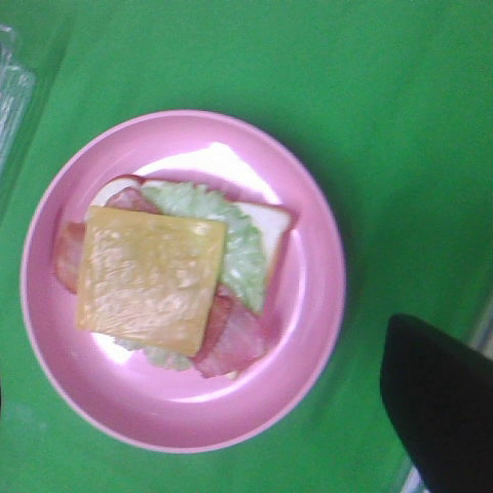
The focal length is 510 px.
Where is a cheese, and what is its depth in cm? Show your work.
Location: (151, 266)
Edges: (79, 269), (214, 290)
Apparent span = √((214 - 79)² + (290 - 269)²) = 137 px
Real span ≈ 8.5 cm
Distance from the camera = focal length × real span / apparent span = 510 × 8.5 / 137 = 31.6 cm
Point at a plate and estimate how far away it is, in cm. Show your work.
Location: (153, 408)
Edges: (182, 110), (182, 452)
Apparent span = 452 - 110 = 342 px
Real span ≈ 20.9 cm
Distance from the camera = focal length × real span / apparent span = 510 × 20.9 / 342 = 31.2 cm
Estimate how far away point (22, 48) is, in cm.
37.2
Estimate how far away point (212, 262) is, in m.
0.307
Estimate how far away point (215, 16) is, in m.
0.340
